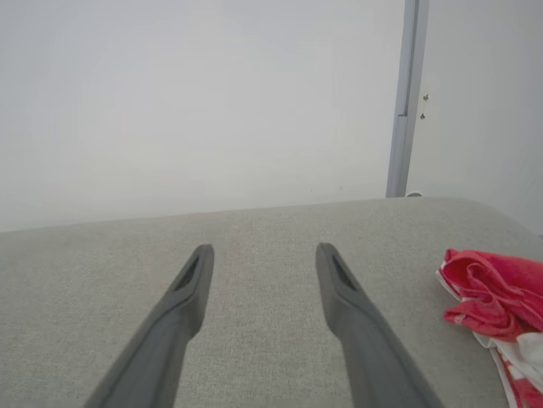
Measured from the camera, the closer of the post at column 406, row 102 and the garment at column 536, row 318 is the garment.
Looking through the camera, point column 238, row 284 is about 308 mm away.
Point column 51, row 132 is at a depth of 579 mm.
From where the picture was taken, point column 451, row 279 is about 224 mm away.
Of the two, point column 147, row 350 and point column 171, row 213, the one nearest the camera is point column 147, row 350.
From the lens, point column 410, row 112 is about 589 mm away.
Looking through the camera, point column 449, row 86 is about 560 mm away.
